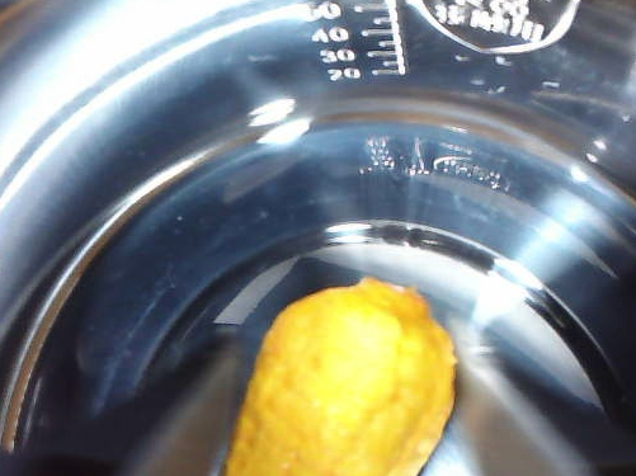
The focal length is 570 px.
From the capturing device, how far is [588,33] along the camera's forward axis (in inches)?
3.83

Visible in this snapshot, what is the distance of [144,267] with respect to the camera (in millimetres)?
149

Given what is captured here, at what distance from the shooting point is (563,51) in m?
0.102

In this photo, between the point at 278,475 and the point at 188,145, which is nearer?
the point at 278,475

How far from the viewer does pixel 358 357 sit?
0.102m

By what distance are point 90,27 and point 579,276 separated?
125mm

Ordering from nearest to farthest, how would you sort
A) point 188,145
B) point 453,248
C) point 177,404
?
point 177,404, point 188,145, point 453,248

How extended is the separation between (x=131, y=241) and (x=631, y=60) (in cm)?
11.5

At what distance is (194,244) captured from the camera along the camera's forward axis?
15.3cm

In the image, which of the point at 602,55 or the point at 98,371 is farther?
the point at 98,371

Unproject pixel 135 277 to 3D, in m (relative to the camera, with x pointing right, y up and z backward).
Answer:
(-0.046, -0.010, -0.149)

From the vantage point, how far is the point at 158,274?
153mm

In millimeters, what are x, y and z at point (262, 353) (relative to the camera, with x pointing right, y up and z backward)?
(-11, -23, -114)

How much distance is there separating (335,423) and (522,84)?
0.245 ft

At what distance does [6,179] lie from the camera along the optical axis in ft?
0.373

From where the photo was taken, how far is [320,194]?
155 mm

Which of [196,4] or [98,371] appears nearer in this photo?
[196,4]

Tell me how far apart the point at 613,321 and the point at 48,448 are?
126 mm

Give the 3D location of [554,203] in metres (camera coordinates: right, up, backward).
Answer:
(0.059, 0.009, -0.141)

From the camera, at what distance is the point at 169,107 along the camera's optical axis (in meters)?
0.121

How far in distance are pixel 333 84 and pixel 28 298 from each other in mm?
82

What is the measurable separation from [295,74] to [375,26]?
22 mm

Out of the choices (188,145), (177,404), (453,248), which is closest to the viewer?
(177,404)
